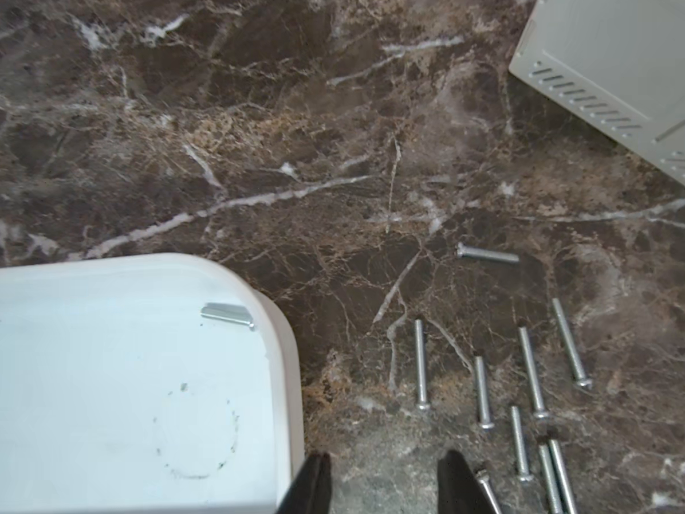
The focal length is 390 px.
Q: Advance the TCP 5 centimetres along its approach direction: would it remain short of the screw near column 524, row 335?
A: Yes.
Q: How far should the hand move laterally to line up with the screw near column 524, row 335? Use centimetres.
A: 7.5 centimetres right.
